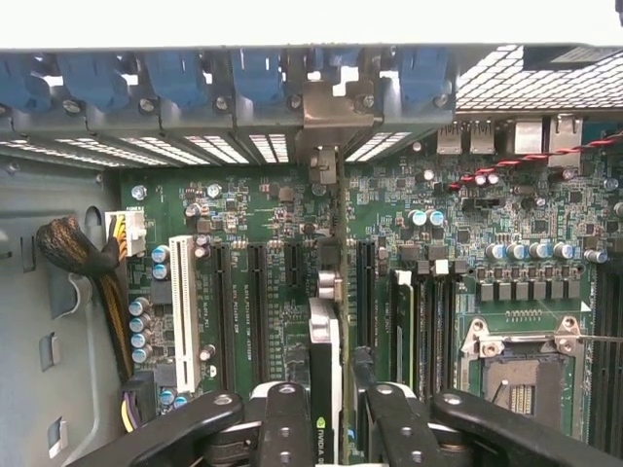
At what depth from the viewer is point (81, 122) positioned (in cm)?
10.4

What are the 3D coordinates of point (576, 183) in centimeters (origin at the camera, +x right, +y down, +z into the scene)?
(15.6, -3.2, 22.2)

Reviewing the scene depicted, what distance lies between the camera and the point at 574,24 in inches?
2.64

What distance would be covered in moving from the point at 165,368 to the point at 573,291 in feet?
0.788

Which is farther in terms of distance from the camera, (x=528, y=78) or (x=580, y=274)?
(x=580, y=274)

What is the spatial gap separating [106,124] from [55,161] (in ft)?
0.231

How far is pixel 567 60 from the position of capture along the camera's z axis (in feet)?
0.279

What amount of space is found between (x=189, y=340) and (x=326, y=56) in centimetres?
16.6

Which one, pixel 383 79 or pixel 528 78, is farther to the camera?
pixel 528 78

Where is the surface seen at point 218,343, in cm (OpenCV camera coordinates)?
(-5.3, 6.1, 22.1)

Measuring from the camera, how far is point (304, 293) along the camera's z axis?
0.222 meters

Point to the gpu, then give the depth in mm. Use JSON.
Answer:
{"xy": [327, 340], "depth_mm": 143}

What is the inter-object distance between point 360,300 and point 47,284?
0.153 metres

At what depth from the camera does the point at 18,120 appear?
103mm

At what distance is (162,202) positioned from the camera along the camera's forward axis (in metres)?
0.214

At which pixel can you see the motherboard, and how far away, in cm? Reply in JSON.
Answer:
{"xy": [263, 208], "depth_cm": 21.7}

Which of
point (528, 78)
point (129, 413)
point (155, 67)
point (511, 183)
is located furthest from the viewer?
point (511, 183)

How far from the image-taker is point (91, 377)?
0.192 meters

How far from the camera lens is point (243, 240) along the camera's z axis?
0.218 meters
